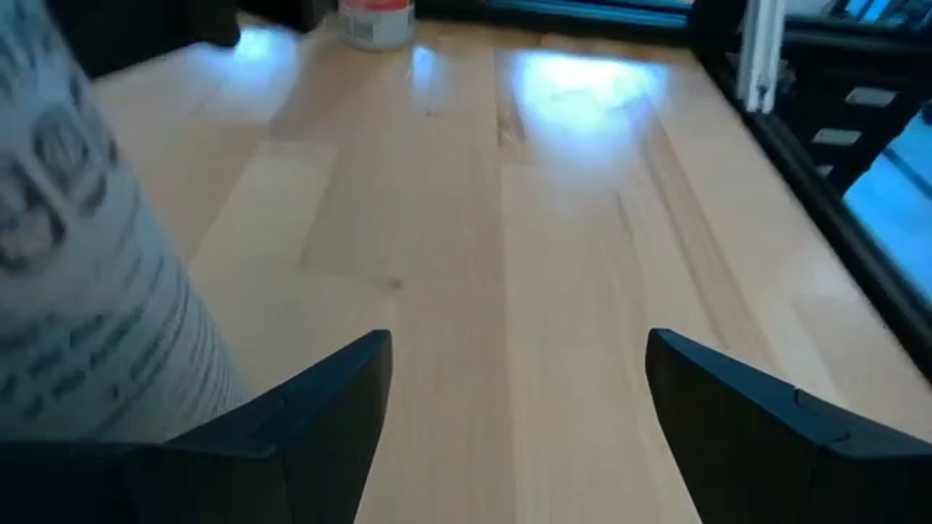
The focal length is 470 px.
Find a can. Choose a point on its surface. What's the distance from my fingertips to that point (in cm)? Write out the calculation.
Where the fingertips would meet: pixel (514, 349), depth ~ 11.0 cm
Can: pixel (376, 21), depth ~ 35.3 cm
Ahead = object depth - fingertip depth = 35.3 - 11.0 = 24.3 cm
Right of the fingertips ~ -8.1 cm
Down from the fingertips ~ -20.4 cm
Straight-line distance = sqrt(ahead**2 + right**2 + down**2) = sqrt(24.3**2 + (-8.1)**2 + (-20.4)**2) = 32.7 cm
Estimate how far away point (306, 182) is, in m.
0.256
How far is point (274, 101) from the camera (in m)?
0.307
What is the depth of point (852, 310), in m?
0.232
